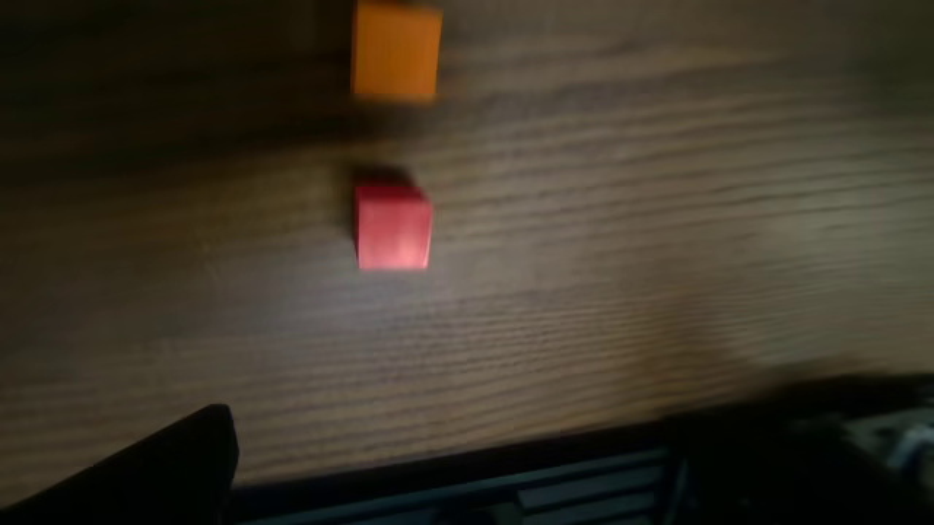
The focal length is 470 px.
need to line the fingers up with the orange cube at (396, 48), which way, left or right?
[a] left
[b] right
[a] left
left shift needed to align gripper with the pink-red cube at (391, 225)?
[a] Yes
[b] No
[a] Yes
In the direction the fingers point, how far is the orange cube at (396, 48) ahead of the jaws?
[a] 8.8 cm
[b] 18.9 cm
[a] 8.8 cm
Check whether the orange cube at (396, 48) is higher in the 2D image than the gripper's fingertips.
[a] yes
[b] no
[a] yes
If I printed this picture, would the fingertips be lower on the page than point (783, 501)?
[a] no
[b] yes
[a] no
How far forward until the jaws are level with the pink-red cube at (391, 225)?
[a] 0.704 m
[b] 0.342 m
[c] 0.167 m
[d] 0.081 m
[d] 0.081 m
